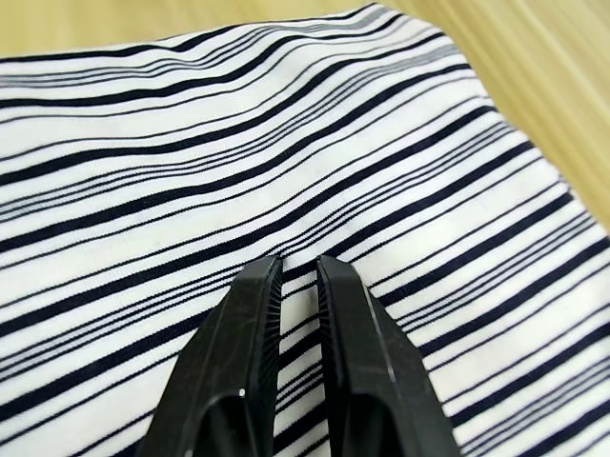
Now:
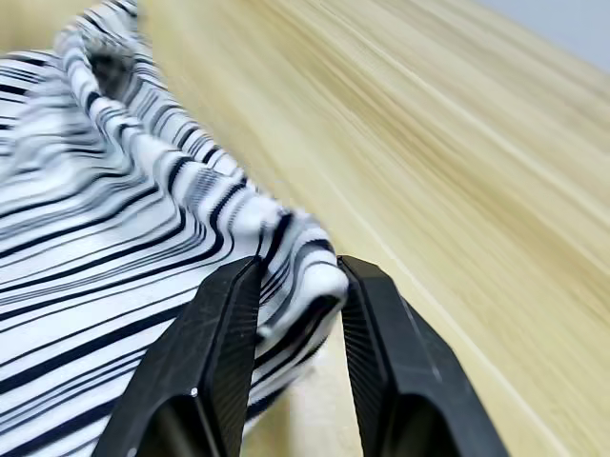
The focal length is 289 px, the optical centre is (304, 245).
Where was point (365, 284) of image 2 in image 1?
on the gripper
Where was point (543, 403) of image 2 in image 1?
out of view
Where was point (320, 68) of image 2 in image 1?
out of view
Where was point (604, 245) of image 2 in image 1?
out of view
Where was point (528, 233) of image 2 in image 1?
out of view
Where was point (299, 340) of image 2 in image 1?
on the gripper
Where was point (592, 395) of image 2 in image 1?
out of view
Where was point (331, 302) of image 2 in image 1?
on the gripper
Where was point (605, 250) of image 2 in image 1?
out of view
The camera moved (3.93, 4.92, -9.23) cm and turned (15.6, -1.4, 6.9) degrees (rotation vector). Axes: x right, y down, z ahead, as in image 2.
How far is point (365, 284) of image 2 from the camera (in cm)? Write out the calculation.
In image 1: it moves with the camera, so can't triangulate
Depth ≈ 7.1 cm
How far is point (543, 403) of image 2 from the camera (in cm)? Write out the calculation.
In image 1: out of view, so can't triangulate
Depth ≈ 13.8 cm
